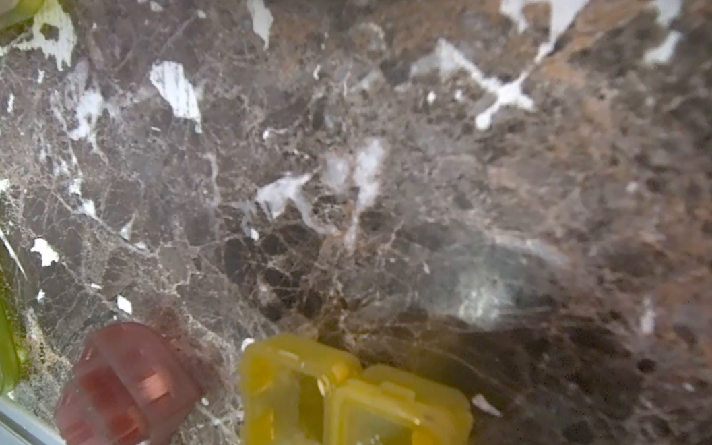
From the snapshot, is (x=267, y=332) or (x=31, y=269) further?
(x=31, y=269)

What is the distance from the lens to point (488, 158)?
9.8cm

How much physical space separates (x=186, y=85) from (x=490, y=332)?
0.362 ft

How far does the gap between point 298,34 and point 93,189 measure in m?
0.11

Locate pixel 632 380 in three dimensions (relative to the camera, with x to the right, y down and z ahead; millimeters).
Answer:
(57, 31, 91)

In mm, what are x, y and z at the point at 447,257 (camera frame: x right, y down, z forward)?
(22, 8, 107)

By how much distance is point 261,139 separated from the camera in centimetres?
13.0

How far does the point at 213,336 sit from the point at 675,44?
0.476 feet

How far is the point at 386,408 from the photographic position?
94mm

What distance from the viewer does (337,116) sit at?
0.12 meters

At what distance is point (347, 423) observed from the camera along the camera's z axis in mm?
99

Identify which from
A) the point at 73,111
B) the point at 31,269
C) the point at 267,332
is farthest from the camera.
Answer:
the point at 31,269

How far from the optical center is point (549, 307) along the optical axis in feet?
0.32

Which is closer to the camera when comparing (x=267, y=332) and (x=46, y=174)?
(x=267, y=332)

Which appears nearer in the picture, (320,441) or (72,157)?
(320,441)

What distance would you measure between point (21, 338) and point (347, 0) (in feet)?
0.74

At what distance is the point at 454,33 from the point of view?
9.8 centimetres

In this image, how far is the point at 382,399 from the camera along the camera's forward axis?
0.312 feet

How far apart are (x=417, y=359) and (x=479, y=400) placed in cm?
1.8

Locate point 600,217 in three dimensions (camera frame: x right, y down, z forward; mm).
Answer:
(49, -1, 89)

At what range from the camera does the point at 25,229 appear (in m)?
0.21

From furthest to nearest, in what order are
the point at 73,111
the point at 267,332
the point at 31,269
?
the point at 31,269 > the point at 73,111 > the point at 267,332
